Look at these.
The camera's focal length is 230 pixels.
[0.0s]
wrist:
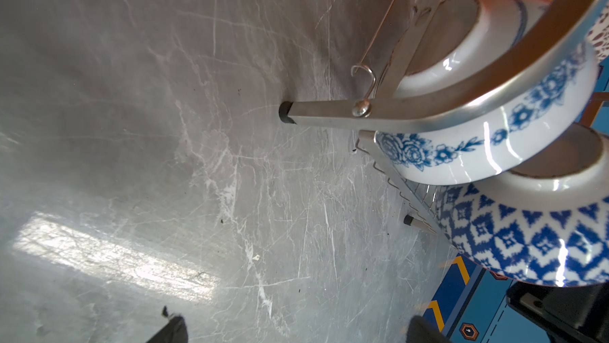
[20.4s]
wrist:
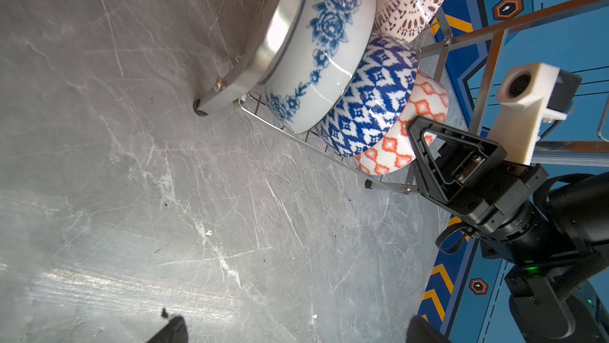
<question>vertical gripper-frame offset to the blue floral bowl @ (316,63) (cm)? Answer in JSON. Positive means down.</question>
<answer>{"down_cm": -9}</answer>
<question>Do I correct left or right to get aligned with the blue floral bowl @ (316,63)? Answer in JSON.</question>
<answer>{"answer": "right"}</answer>
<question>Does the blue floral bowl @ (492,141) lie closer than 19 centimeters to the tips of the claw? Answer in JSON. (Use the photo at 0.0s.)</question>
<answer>{"answer": true}</answer>
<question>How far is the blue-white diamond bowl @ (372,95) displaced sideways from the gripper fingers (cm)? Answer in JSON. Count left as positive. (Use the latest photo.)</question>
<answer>{"left_cm": -6}</answer>
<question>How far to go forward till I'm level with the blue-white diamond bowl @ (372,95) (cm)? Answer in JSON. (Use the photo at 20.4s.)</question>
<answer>{"answer_cm": 14}</answer>
